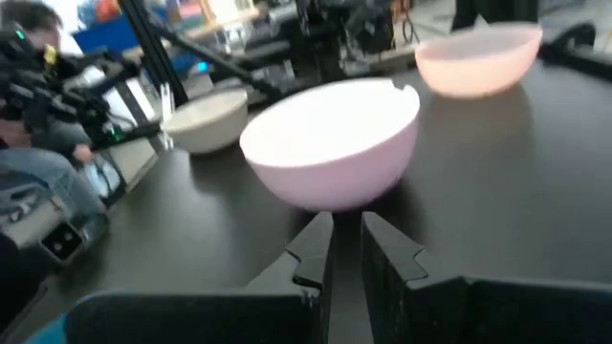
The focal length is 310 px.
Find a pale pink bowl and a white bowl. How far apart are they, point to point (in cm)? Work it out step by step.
Pale pink bowl: at (328, 142), depth ≈ 41.6 cm
White bowl: at (205, 125), depth ≈ 56.0 cm
Offset in the image plane ≈ 21.8 cm
Depth offset = 56.0 - 41.6 = 14.4 cm
Straight-line distance = √(offset in the image plane² + depth offset²) = √(21.8² + 14.4²) = 26.1 cm
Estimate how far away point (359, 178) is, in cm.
29.2
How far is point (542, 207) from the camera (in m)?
0.279
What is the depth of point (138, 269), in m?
0.361
